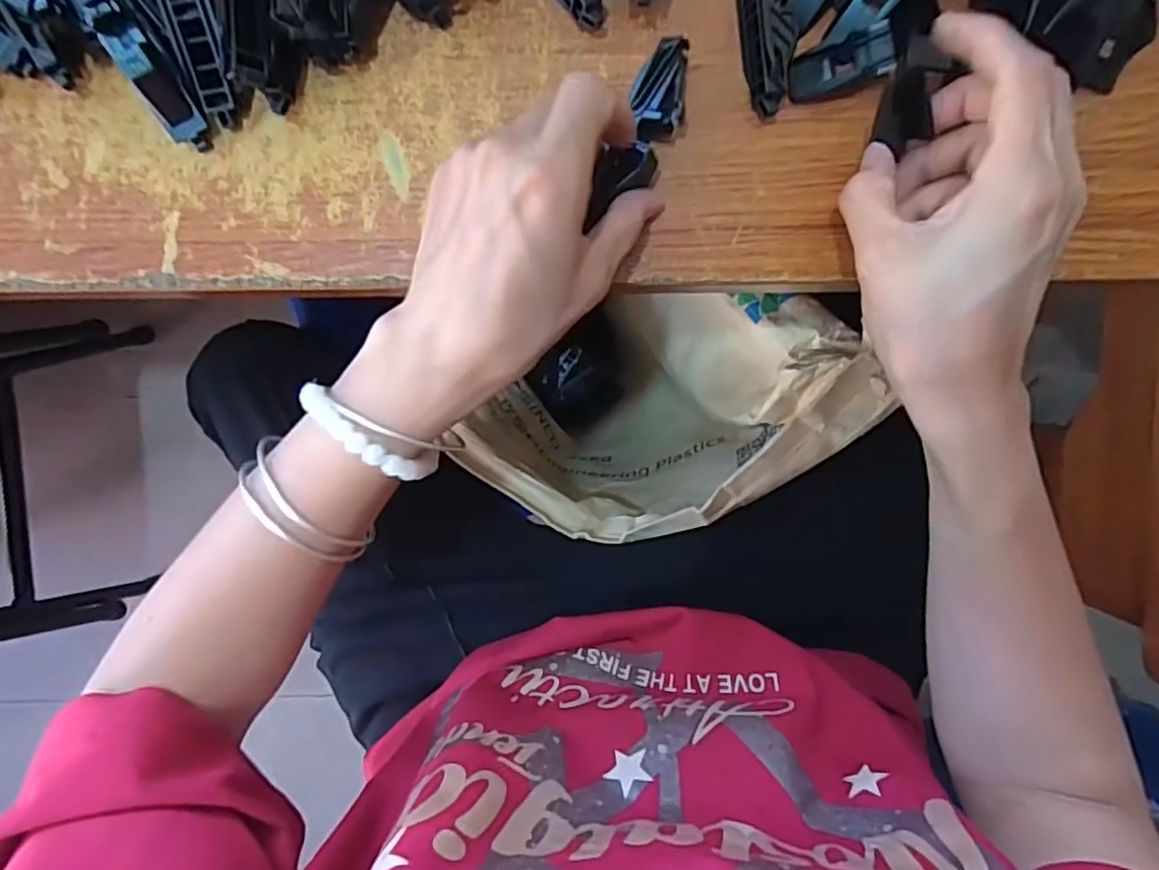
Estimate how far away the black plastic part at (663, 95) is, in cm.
26.0
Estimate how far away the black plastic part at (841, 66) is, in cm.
26.1
